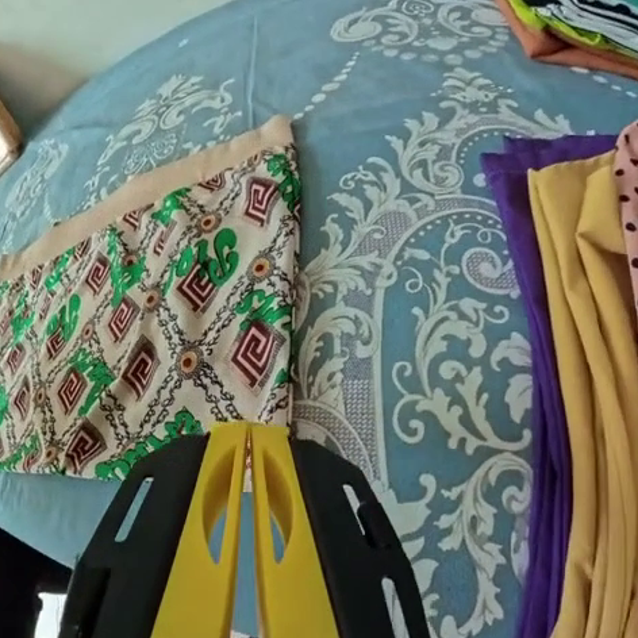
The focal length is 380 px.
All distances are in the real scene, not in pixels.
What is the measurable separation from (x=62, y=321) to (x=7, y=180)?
1.03m

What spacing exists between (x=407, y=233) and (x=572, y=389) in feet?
0.70

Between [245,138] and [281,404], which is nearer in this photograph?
[281,404]

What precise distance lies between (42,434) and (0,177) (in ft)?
4.31

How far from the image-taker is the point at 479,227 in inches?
14.41

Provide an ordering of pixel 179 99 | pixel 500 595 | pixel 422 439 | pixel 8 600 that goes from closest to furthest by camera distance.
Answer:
pixel 500 595
pixel 422 439
pixel 8 600
pixel 179 99

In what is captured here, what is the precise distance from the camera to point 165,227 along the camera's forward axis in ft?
1.67

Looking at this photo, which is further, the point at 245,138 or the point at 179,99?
the point at 179,99

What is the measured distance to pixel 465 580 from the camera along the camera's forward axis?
0.730 feet

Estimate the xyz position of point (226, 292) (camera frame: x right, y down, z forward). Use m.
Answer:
(-0.099, -0.031, 0.413)

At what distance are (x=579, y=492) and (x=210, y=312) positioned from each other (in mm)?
375

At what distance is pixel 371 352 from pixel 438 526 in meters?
0.16

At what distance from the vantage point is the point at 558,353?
0.26 metres

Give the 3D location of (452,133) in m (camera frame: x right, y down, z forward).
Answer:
(0.159, -0.224, 0.430)

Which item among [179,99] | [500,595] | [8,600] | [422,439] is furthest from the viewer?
[179,99]

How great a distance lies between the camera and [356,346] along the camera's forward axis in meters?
0.35

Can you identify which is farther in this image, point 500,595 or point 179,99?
point 179,99

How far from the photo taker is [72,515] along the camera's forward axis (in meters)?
0.36

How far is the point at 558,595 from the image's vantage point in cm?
18.3

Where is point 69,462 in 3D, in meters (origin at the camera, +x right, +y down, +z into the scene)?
(-0.307, 0.162, 0.374)

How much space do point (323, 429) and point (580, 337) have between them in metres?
0.22

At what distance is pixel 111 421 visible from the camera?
391mm

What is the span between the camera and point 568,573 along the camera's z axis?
0.592ft
